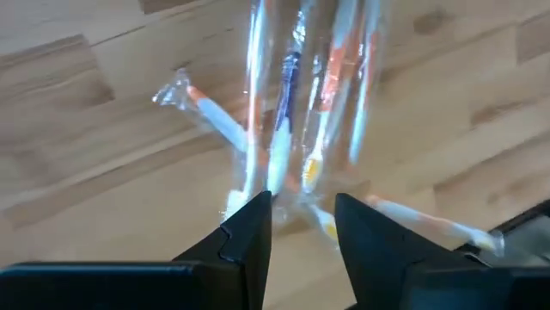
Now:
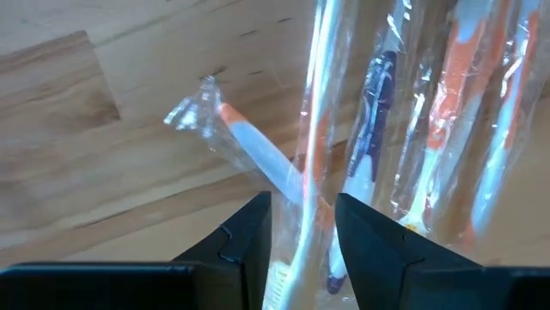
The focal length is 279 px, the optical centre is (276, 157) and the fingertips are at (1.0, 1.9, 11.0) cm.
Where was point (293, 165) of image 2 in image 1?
[241, 126]
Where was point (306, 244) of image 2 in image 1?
[252, 176]
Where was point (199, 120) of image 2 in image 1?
[176, 99]
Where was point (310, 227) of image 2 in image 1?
[253, 165]
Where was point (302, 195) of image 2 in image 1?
[247, 146]
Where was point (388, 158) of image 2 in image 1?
[298, 117]
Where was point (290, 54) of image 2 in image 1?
[235, 53]
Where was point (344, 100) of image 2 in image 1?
[270, 83]
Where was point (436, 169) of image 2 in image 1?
[327, 124]
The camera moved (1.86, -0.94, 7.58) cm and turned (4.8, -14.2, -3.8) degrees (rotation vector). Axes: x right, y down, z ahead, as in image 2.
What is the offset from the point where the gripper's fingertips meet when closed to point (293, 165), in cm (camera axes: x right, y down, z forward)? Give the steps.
In image 1: (241, 126)
Lens distortion: small
Corrected for the turn = (241, 126) rotated by (-4.8, 14.2, 3.8) degrees = (312, 150)
Parallax in x = 312 − 293 = 19 px
Pixels from centre = 312 − 276 = 36 px
Depth = (focal length × move right − pixels from centre × move ahead) ÷ parallax = (279 × 1.86 − 36 × 7.58) ÷ 19 = (518.94 − 272.88) ÷ 19 = 246.06 ÷ 19 = 13.0 cm
Right of the camera = (x − centre x) × depth ÷ focal length = (293 − 276) × 13.0 ÷ 279 = 0.8 cm
Down from the camera = (y − centre y) × depth ÷ focal length = (165 − 157) × 13.0 ÷ 279 = 0.4 cm
From the fingertips = (right, down, depth) − fingertips = (0.8, 0.4, 13.0) − (1.0, 1.9, 11.0) = (-0.2, -1.5, 2.0) cm
Would closing now pinch that exact spot? no
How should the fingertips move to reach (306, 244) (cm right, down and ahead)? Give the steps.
In image 1: (252, 176)
Lens distortion: small
Corrected for the turn = (252, 176) rotated by (-4.8, 14.2, 3.8) degrees = (320, 201)
Parallax in y = 201 − 244 = -43 px
Pixels from centre = 201 − 157 = 44 px
Depth = (focal length × move down − pixels from centre × move ahead) ÷ parallax = (279 × (-0.94) − 44 × 7.58) ÷ (-43) = (-262.26 − 333.52) ÷ (-43) = -595.78 ÷ (-43) = 13.9 cm
Right of the camera = (x − centre x) × depth ÷ focal length = (306 − 276) × 13.9 ÷ 279 = 1.5 cm
Down from the camera = (y − centre y) × depth ÷ focal length = (244 − 157) × 13.9 ÷ 279 = 4.3 cm
From the fingertips = (right, down, depth) − fingertips = (1.5, 4.3, 13.9) − (1.0, 1.9, 11.0) = (0.5, 2.4, 2.9) cm
Would closing now pinch that exact spot? no
